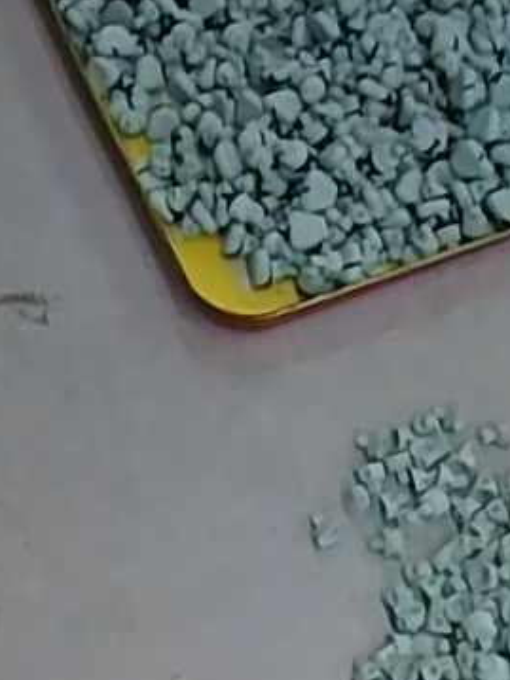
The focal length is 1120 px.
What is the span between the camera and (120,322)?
0.348 metres

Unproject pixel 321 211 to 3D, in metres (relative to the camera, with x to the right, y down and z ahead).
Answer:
(0.020, -0.039, 0.339)

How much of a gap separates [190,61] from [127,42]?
2.2 centimetres

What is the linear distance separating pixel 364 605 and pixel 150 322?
0.358 feet

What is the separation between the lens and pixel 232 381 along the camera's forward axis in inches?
13.21

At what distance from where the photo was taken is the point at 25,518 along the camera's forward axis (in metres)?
0.317

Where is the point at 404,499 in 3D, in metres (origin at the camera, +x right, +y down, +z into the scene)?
(0.042, 0.045, 0.309)

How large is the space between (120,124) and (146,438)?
0.105 metres

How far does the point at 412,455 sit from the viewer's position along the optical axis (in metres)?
0.313

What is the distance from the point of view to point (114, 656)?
0.299 metres

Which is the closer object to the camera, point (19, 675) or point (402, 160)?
point (19, 675)

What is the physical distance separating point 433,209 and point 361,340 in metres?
0.046

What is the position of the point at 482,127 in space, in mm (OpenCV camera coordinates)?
(71, -66, 346)

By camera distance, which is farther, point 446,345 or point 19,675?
point 446,345

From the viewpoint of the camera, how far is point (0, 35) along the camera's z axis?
41.3 centimetres

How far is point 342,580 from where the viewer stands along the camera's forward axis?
0.992 ft

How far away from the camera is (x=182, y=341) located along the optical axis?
0.341 m

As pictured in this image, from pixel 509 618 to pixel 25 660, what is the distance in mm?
128

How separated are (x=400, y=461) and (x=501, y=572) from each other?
0.042 metres

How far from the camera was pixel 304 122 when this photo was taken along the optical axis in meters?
0.357
